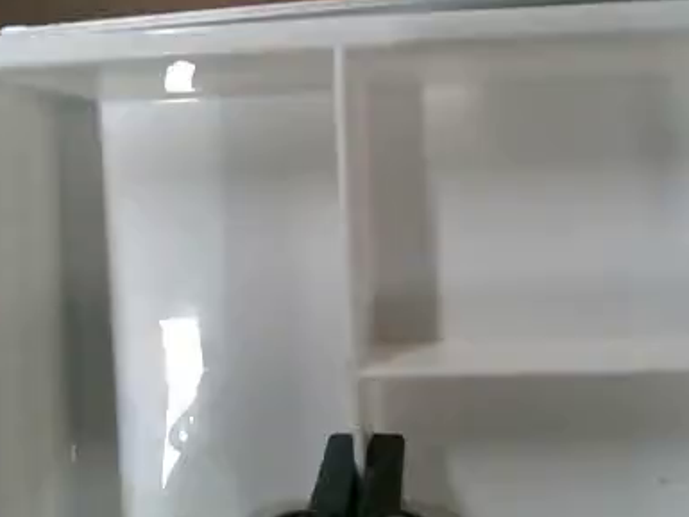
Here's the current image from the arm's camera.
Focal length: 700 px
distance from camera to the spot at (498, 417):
18.4 cm
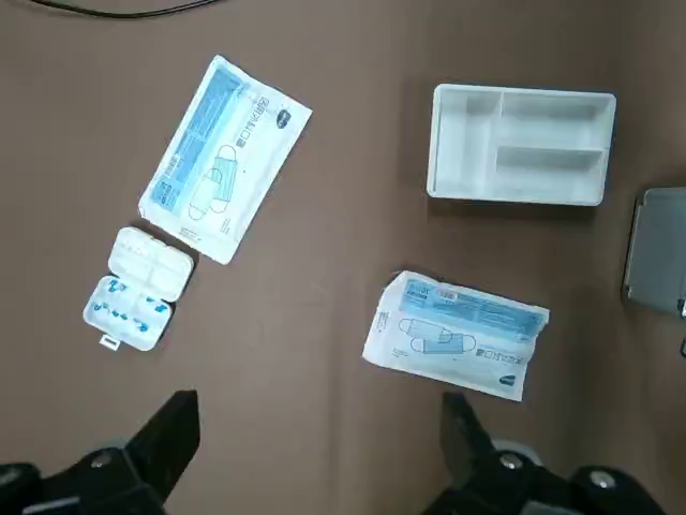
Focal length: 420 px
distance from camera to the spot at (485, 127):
56.9 cm
